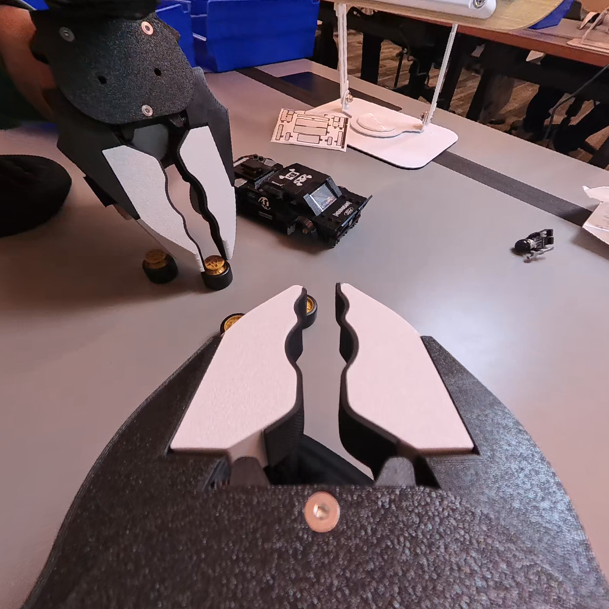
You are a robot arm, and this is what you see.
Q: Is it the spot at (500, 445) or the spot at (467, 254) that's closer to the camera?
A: The spot at (500, 445) sits closer.
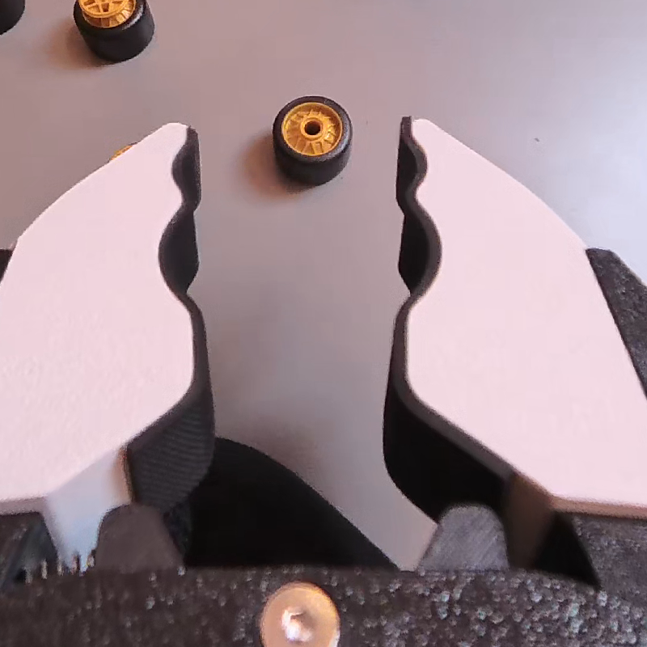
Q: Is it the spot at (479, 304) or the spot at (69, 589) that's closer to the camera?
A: The spot at (69, 589) sits closer.
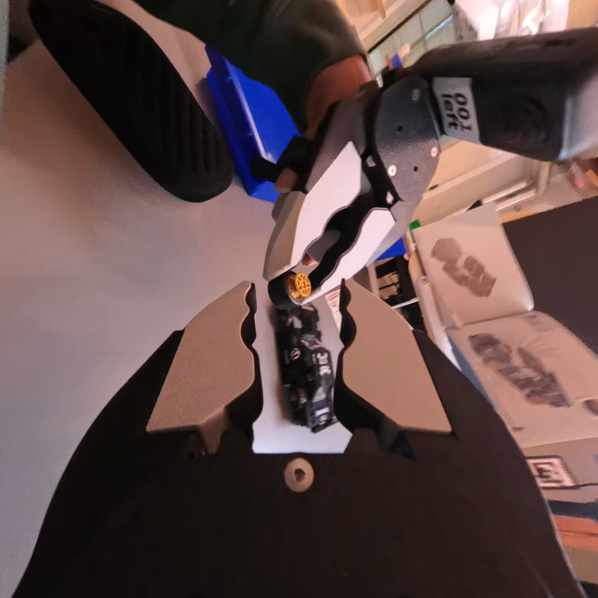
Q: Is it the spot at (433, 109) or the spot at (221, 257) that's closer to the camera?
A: The spot at (433, 109) sits closer.
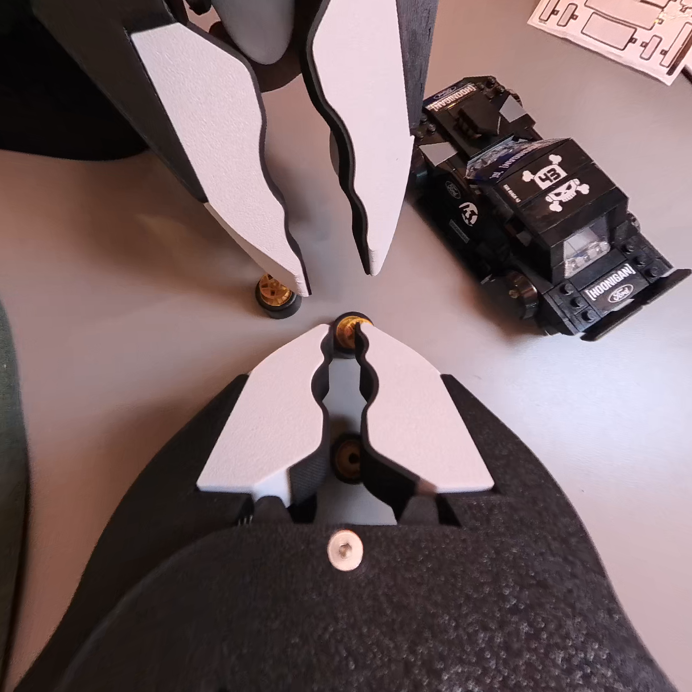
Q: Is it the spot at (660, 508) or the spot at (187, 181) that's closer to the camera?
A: The spot at (187, 181) sits closer.
